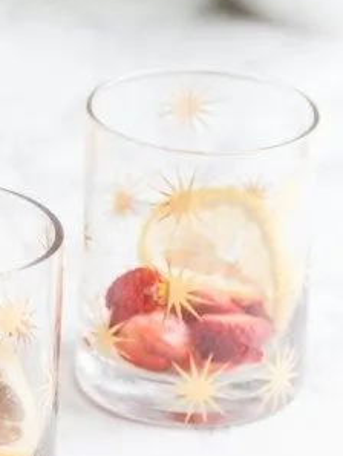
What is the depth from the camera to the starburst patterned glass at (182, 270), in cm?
99.3
